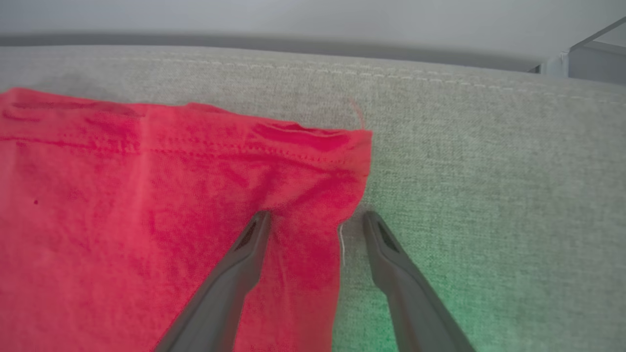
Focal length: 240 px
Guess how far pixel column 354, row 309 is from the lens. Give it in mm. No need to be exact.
That's 119 mm.
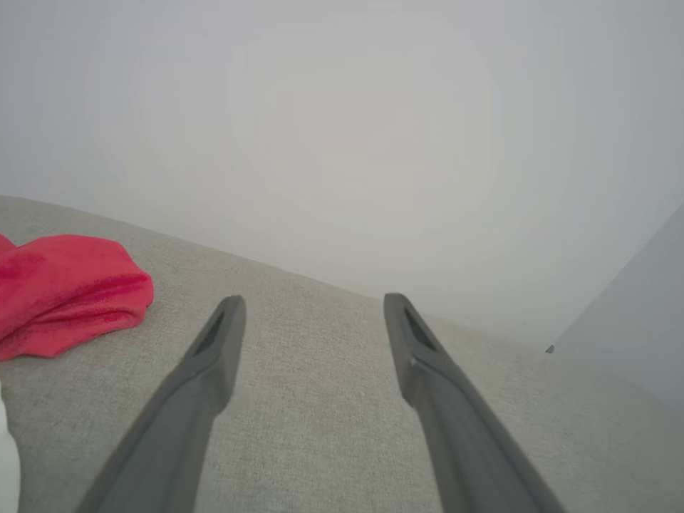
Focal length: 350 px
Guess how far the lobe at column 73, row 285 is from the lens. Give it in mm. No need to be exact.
That's 230 mm.
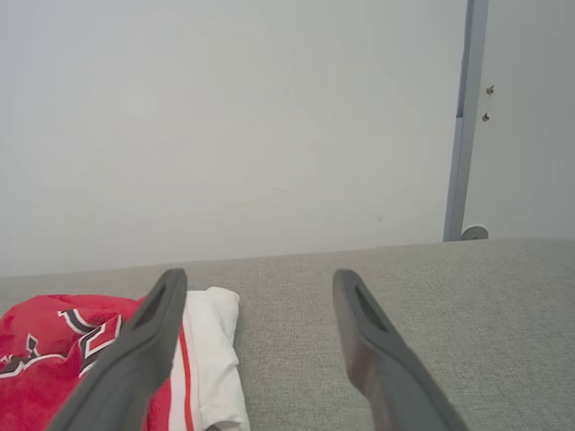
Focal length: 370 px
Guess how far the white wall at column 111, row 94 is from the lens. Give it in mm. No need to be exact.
That's 495 mm.
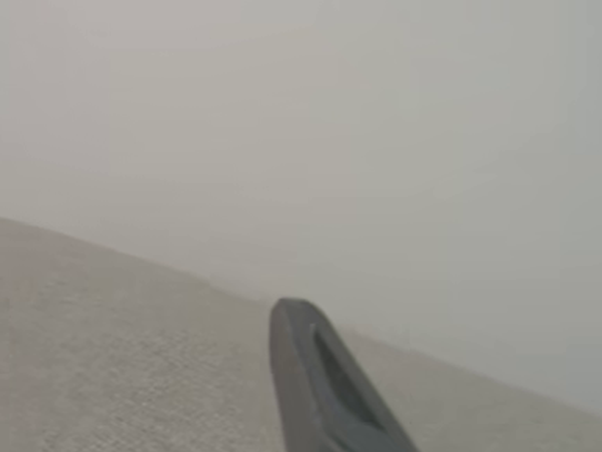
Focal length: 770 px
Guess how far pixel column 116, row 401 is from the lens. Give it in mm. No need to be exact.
That's 345 mm.
